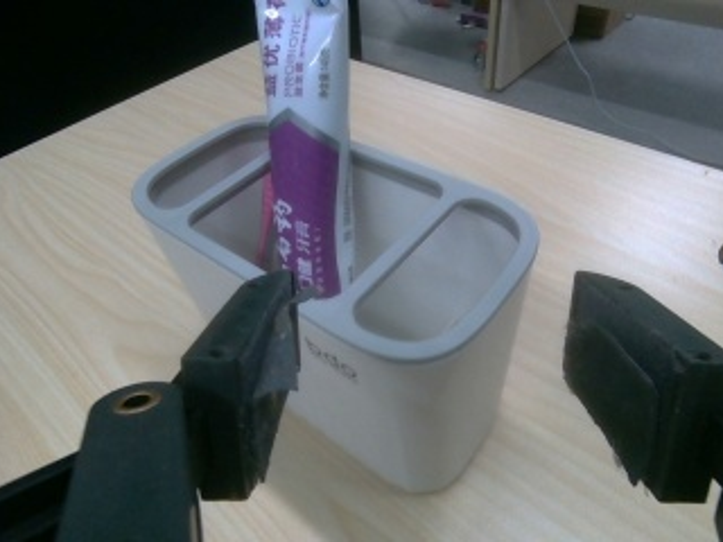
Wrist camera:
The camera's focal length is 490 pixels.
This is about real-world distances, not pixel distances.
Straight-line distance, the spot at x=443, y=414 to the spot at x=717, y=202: 29 cm.
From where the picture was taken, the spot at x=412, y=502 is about 21 cm away.
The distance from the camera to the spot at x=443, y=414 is 16 cm.
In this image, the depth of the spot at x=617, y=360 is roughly 8 cm.
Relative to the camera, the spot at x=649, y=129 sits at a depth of 156 cm.
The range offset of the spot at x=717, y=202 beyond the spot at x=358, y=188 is 11 cm.
